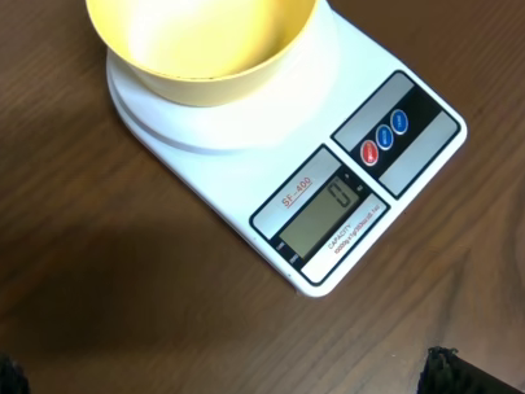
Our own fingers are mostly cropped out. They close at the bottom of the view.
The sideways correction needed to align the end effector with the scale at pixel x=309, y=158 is 5.1 centimetres to the right.
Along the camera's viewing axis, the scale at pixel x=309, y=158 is 25.1 centimetres out.
